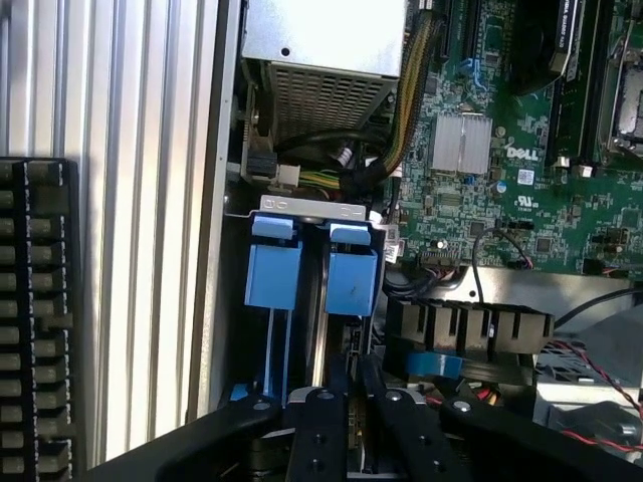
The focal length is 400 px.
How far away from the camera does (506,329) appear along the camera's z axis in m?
0.245

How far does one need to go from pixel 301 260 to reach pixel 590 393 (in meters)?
0.212

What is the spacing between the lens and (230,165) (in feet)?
0.535

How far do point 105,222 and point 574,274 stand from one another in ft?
1.268

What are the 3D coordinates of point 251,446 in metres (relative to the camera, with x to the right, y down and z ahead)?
(-0.017, 0.048, 0.095)

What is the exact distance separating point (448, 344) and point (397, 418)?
0.159 metres

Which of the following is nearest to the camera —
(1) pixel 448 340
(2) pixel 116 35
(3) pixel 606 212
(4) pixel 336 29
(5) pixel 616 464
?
(5) pixel 616 464

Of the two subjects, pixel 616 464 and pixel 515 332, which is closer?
pixel 616 464

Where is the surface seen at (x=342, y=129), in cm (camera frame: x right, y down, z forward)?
(1.2, -6.5, 22.1)

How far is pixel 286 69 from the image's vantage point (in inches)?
6.25

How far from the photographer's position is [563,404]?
0.243 metres

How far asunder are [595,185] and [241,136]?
298 mm

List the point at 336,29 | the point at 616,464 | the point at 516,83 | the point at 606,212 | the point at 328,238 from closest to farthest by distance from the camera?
the point at 616,464 < the point at 336,29 < the point at 328,238 < the point at 516,83 < the point at 606,212

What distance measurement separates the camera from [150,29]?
1.007 ft

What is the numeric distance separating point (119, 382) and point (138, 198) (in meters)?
0.155

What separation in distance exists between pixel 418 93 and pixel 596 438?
0.205 metres

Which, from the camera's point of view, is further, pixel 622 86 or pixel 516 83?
pixel 622 86

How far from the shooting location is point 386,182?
0.257 m

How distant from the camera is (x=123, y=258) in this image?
12.56 inches

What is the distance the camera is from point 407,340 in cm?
24.0

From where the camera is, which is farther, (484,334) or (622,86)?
(622,86)

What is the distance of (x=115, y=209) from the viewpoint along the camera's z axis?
315mm

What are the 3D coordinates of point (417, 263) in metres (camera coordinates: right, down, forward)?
(0.076, 0.014, 0.311)
